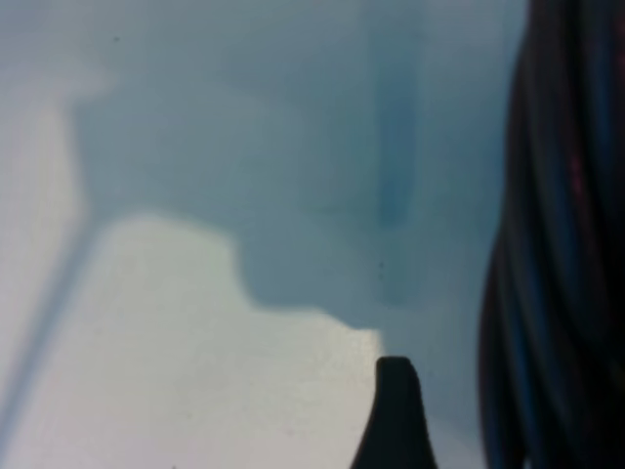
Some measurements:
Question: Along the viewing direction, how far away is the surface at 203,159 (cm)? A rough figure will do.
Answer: 14 cm.

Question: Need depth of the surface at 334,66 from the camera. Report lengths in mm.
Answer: 130 mm.

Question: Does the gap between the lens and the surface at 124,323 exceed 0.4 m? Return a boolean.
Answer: False

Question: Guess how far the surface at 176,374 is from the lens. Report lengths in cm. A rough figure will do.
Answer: 16 cm.

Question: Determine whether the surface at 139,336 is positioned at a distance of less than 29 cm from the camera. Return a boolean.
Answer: True

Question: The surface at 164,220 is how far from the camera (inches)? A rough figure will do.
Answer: 6 in.

